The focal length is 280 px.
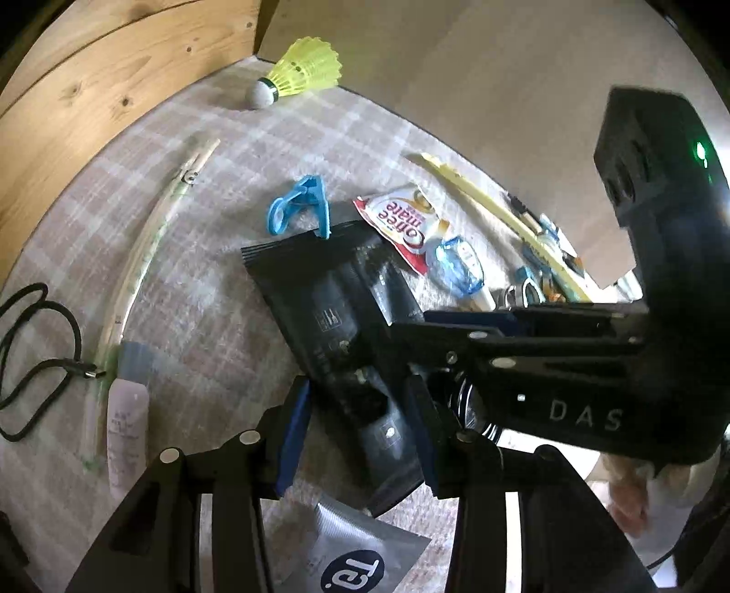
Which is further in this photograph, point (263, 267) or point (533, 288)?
point (533, 288)

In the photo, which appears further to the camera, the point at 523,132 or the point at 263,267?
the point at 523,132

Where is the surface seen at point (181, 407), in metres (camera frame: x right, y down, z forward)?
(-0.079, 0.044, 0.099)

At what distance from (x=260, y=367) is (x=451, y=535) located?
14.8cm

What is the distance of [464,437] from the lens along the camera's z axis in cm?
7.4

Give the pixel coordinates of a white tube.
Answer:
[126,429]

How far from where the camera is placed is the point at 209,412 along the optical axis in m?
0.10

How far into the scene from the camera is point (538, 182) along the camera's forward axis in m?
0.24

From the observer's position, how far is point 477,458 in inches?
2.54

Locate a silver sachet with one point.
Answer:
(361, 557)

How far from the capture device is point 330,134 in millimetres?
184

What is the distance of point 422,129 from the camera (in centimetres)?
24.3

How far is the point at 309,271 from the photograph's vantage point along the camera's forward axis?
130mm

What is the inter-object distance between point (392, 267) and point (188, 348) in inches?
4.35

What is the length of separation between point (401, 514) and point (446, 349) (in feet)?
0.31

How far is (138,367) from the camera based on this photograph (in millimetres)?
95

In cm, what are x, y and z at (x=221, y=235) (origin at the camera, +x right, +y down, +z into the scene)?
(-7.3, -3.7, 13.0)

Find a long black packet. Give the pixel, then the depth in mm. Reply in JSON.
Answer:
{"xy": [329, 310], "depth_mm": 125}

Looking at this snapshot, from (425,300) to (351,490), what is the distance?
0.11 metres

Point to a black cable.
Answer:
(78, 368)
